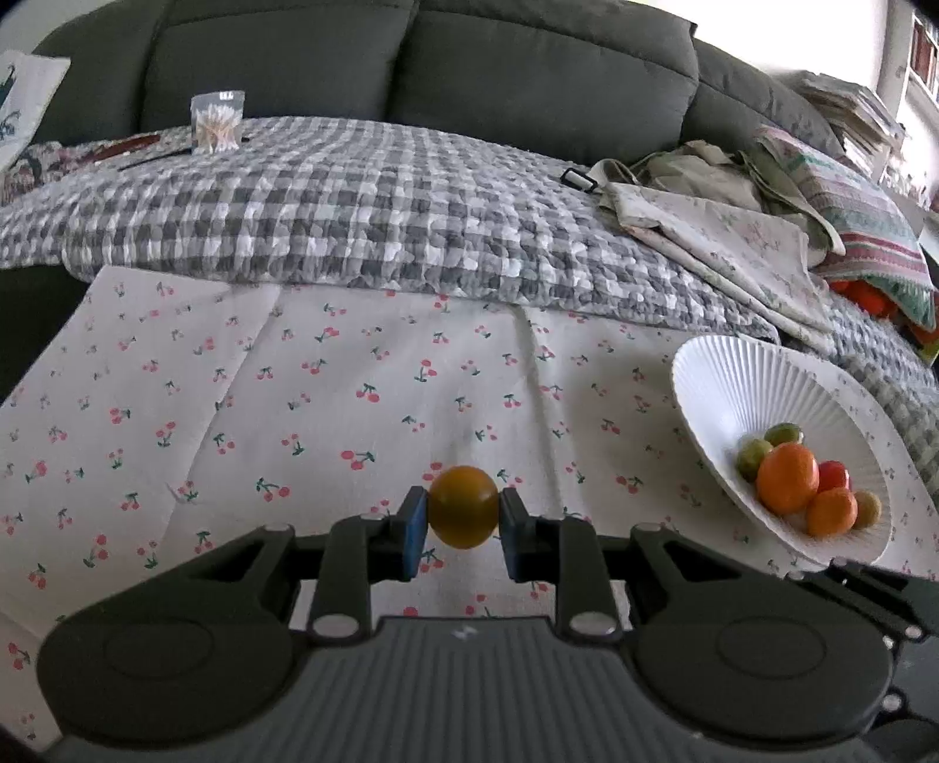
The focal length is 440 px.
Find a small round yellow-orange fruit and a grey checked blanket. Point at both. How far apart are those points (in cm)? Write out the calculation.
Small round yellow-orange fruit: at (462, 514), depth ≈ 14.1 cm
Grey checked blanket: at (353, 200), depth ≈ 33.9 cm
Gap across the image ≈ 22.5 cm
Depth gap = 33.9 - 14.1 = 19.8 cm
Total distance = √(gap across the image² + depth gap²) = √(22.5² + 19.8²) = 30.0 cm
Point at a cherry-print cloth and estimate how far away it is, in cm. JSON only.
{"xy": [294, 411], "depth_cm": 23.7}
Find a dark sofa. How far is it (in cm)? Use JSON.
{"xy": [529, 71], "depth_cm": 65.5}
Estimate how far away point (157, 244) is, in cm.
29.9
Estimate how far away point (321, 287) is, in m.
0.327
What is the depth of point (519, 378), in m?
0.290
